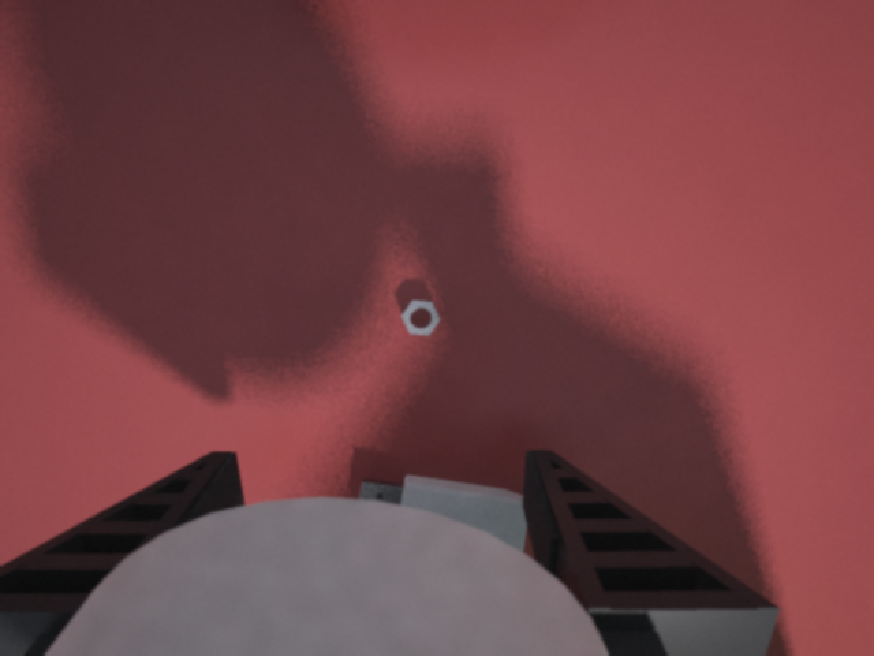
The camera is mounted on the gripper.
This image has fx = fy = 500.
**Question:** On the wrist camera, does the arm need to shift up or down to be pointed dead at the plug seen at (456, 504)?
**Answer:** down

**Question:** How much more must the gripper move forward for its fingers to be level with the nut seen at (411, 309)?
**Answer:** approx. 0.032m

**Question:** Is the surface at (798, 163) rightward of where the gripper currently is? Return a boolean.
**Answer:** true

